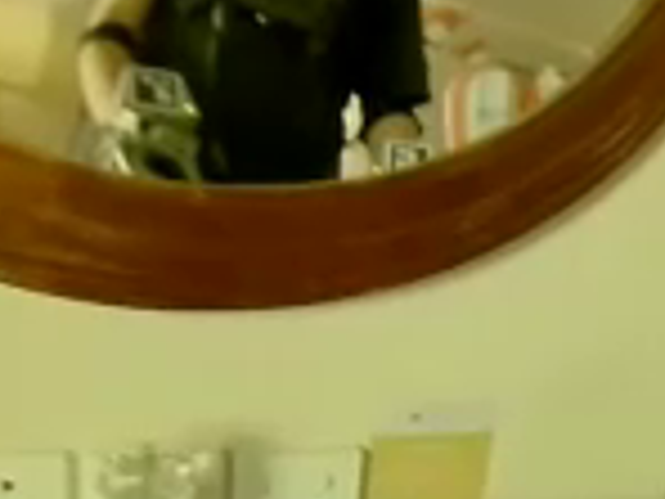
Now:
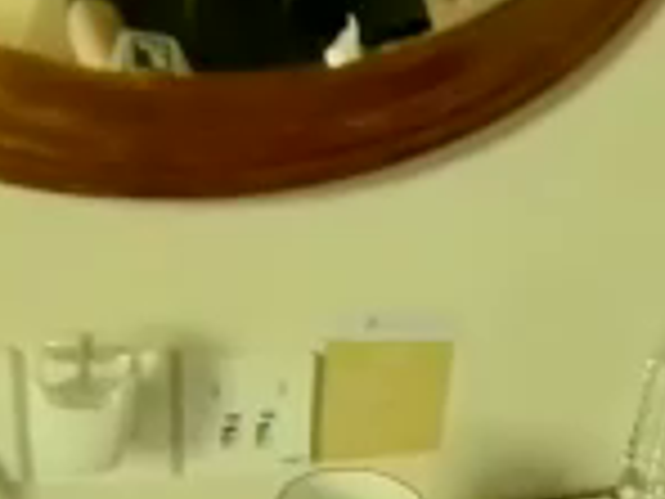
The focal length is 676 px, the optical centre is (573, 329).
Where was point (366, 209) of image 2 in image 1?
[413, 309]
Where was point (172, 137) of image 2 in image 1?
[233, 252]
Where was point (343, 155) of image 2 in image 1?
[397, 263]
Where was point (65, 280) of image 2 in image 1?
[119, 385]
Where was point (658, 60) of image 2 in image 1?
out of view
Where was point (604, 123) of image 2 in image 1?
[639, 217]
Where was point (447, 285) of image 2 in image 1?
[489, 379]
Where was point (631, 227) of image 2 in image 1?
[663, 315]
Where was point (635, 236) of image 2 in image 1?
out of view
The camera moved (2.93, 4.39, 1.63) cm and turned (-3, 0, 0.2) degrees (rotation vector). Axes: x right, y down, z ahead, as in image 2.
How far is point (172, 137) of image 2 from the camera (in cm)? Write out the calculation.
Match in image 1: (233, 252)
Lens distortion: too large to triangulate
Estimated depth ≈ 34.0 cm
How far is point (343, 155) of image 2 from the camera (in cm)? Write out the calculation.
Match in image 1: (397, 263)
Lens distortion: too large to triangulate
Estimated depth ≈ 39.9 cm
